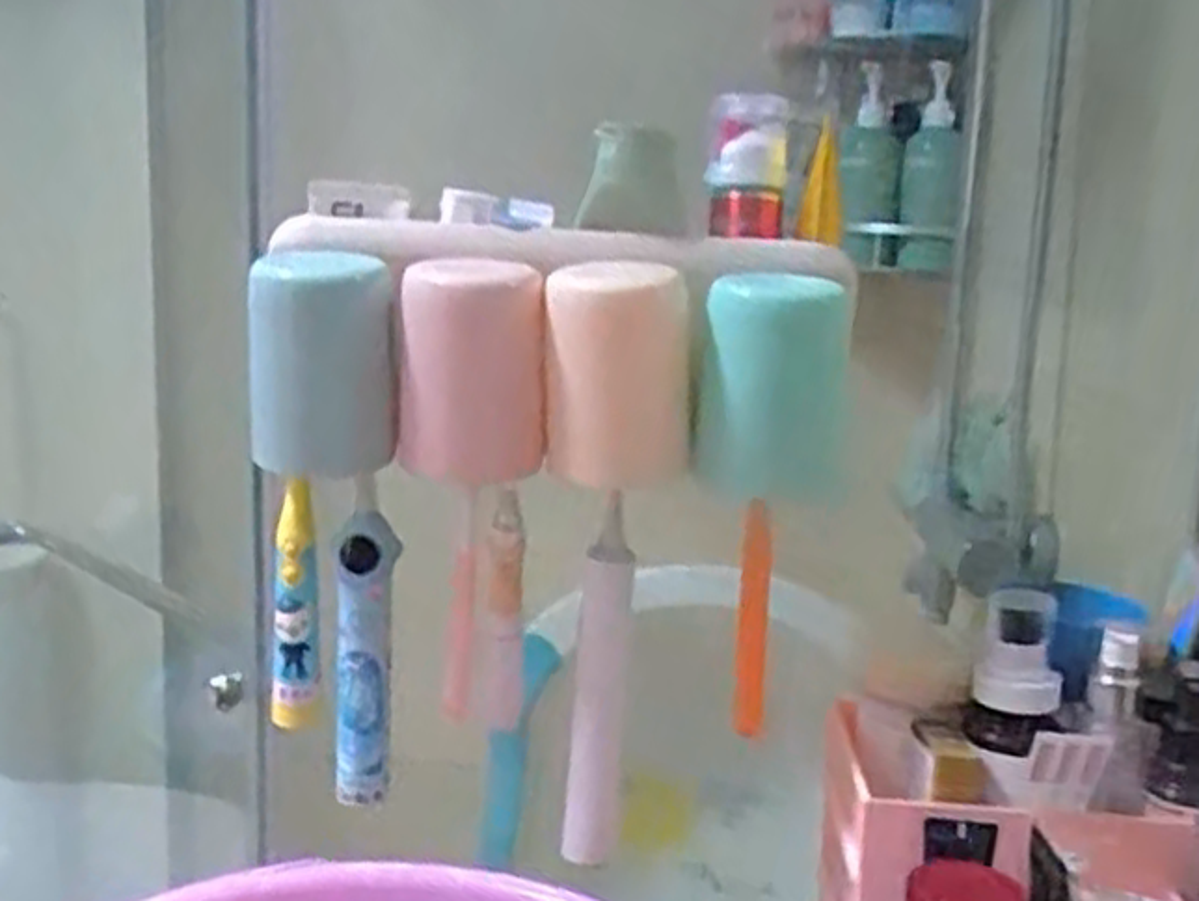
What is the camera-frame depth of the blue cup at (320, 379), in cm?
61.8
